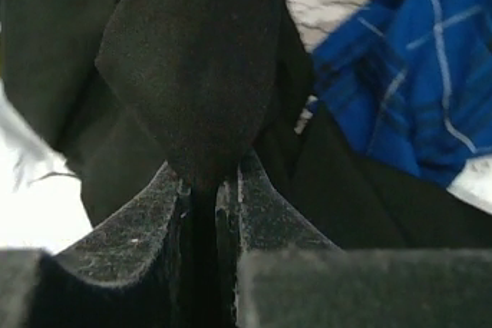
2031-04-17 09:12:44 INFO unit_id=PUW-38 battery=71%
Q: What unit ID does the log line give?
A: PUW-38
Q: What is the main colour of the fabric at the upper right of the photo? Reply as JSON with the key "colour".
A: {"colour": "blue"}
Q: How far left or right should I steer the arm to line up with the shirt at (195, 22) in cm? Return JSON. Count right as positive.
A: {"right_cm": -0.2}
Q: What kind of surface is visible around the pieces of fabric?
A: The fabric lies on a pale, whitish surface.
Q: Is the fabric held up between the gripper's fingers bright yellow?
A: No, the fabric at the gripper's fingers is dark, close to black.
